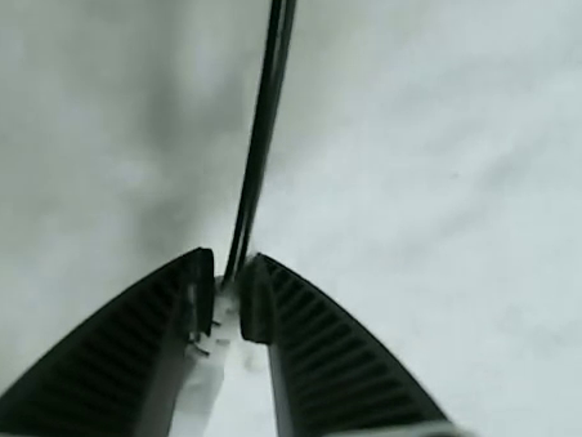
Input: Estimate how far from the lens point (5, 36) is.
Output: That's 137 mm.
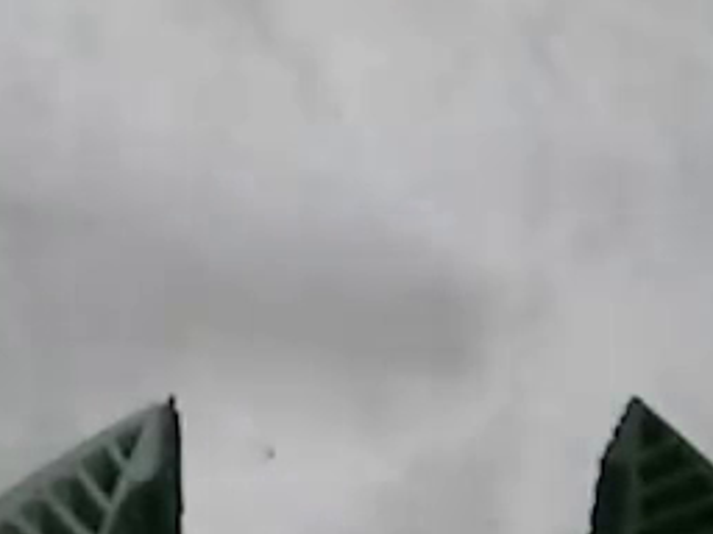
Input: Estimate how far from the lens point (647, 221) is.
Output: That's 124 mm.
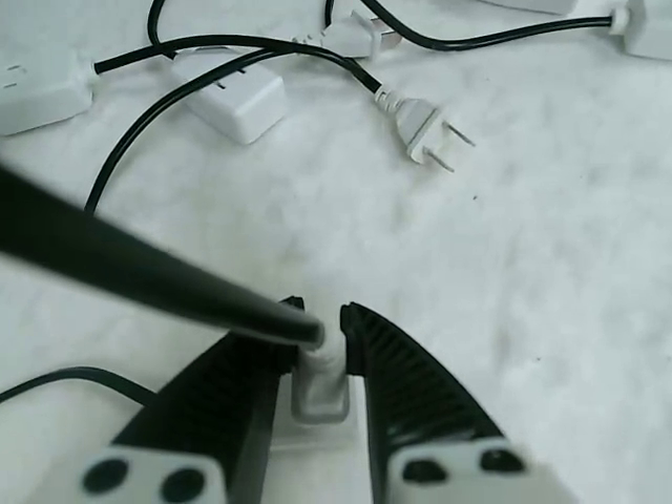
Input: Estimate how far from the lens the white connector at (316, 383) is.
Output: That's 120 mm.
